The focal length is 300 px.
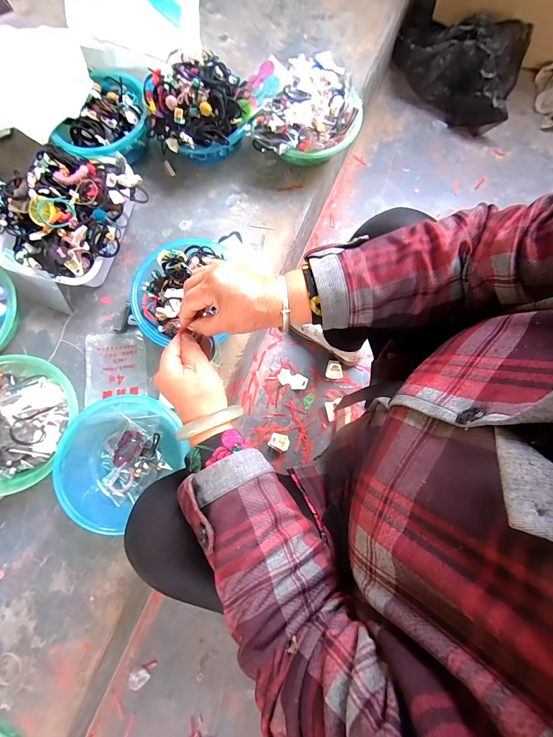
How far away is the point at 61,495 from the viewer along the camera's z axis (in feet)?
1.628

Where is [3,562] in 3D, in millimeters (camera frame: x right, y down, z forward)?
(-492, 349, 547)

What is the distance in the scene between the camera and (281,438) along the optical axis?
0.762 metres

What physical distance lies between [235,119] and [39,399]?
680 millimetres

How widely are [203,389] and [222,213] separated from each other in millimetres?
557

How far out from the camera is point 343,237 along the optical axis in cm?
91.3

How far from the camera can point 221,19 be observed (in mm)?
855

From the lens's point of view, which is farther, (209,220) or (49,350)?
(209,220)

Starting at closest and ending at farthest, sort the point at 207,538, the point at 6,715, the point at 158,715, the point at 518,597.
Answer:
the point at 518,597 → the point at 207,538 → the point at 6,715 → the point at 158,715

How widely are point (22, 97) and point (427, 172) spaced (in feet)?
3.516

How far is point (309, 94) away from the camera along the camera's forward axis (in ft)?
2.080

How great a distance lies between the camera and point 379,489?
23.0 cm

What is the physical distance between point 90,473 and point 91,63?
0.902m

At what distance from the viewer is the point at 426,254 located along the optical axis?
0.290 metres

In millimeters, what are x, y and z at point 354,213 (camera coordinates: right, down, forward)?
(239, -474, 931)

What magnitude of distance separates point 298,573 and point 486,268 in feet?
1.037

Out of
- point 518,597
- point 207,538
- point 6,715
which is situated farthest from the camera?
point 6,715

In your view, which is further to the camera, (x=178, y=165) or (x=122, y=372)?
(x=178, y=165)

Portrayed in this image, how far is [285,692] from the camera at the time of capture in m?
0.211

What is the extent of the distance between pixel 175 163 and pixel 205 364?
2.128 feet

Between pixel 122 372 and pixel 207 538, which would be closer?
pixel 207 538

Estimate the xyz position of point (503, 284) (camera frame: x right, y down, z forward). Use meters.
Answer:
(0.192, -0.071, 0.257)

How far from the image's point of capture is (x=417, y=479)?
0.208 meters
